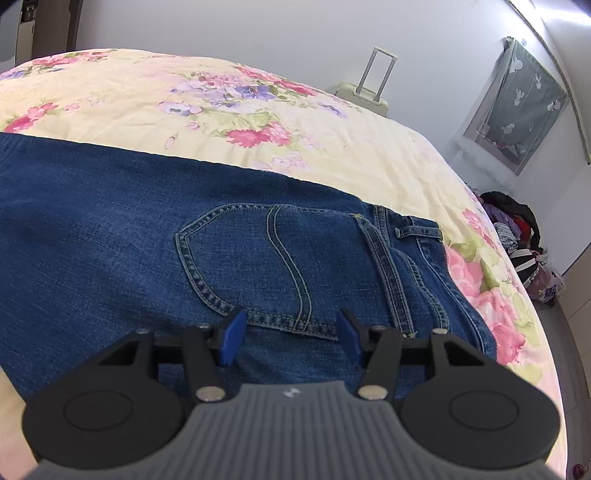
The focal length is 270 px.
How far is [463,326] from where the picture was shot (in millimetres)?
195

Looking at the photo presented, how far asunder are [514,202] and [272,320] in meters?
2.698

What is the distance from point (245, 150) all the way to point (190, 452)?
0.369 meters

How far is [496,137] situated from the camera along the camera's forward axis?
5.847ft

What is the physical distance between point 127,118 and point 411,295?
458 mm

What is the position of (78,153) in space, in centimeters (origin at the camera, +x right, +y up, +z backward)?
(-26.1, 11.6, -24.8)

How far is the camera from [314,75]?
1.684 meters

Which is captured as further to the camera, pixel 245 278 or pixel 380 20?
pixel 380 20

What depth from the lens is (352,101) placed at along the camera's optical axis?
162.0cm

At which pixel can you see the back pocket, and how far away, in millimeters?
[255,266], 211 millimeters

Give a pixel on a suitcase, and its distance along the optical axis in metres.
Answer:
(364, 94), 1.625 metres

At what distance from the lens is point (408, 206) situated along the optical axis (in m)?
0.397

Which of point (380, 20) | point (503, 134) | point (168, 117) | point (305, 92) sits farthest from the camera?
point (503, 134)

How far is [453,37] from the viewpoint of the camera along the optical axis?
130.1cm

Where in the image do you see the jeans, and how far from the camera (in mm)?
(155, 236), 210 mm

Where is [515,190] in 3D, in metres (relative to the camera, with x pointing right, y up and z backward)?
(2.236, 0.574, -2.043)

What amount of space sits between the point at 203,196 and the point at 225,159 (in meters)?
0.098

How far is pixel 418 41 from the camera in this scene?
1392 millimetres

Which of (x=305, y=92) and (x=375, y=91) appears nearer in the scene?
(x=305, y=92)

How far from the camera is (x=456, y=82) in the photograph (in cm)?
154.3
